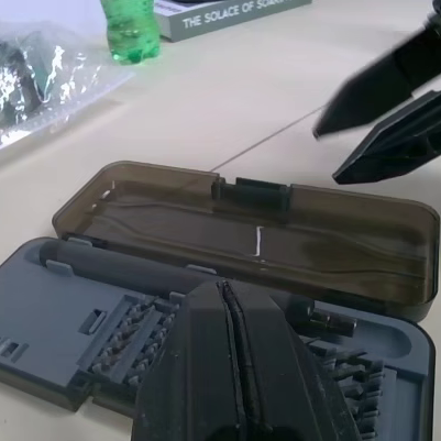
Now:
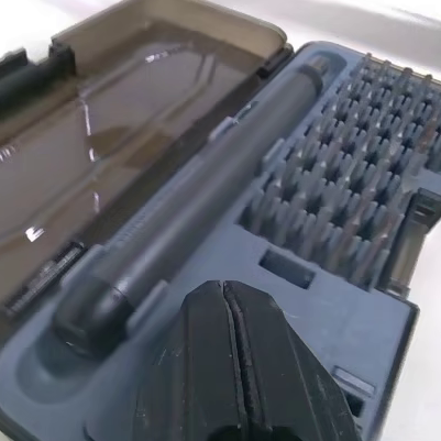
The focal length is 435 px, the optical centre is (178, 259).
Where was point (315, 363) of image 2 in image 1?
on the gripper
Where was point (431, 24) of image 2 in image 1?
out of view
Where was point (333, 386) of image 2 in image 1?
on the gripper
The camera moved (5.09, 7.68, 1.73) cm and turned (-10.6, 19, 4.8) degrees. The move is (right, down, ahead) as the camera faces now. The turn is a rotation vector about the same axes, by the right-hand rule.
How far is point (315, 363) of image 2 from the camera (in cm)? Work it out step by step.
Same point in image 1: it moves with the camera, so can't triangulate
Estimated depth: about 6.7 cm
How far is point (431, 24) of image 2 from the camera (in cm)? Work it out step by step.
Same point in image 1: out of view, so can't triangulate
Estimated depth: about 26.3 cm
